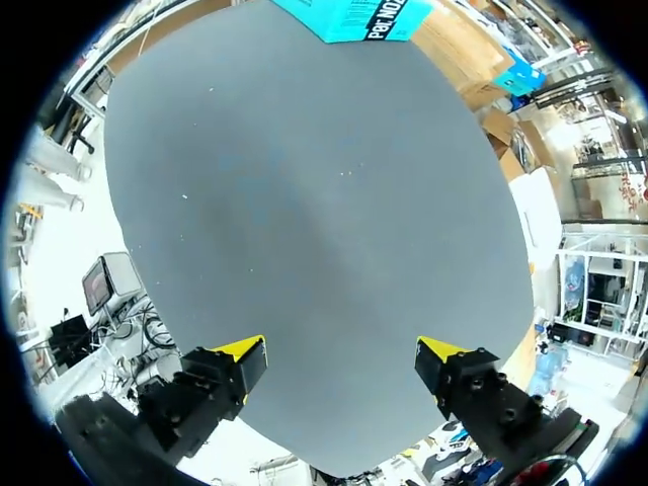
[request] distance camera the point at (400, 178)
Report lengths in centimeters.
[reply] It's roughly 28.0 cm from the lens.
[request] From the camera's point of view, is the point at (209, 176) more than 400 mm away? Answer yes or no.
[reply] No
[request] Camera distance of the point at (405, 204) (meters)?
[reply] Somewhere near 0.283 m.
